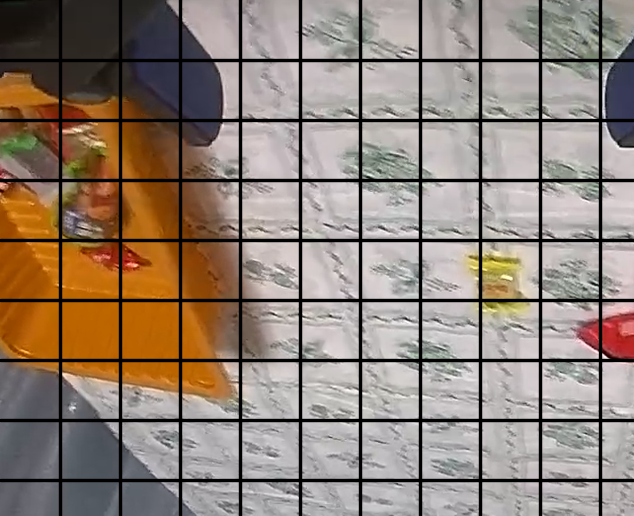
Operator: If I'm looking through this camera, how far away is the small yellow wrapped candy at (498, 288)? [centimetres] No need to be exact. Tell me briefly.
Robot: Maybe 44 centimetres.
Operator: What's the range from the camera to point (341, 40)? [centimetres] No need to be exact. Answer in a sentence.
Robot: The depth is 35 centimetres.
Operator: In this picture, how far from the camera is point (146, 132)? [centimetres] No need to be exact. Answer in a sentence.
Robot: It's roughly 42 centimetres from the lens.
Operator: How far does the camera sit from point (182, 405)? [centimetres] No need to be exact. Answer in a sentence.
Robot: Point (182, 405) sits about 69 centimetres away.
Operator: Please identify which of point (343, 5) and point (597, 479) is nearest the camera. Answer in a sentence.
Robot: I'd say point (343, 5).
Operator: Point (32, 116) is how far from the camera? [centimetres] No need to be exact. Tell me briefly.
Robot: About 42 centimetres.
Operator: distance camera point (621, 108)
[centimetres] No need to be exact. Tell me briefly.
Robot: Roughly 13 centimetres from the viewpoint.
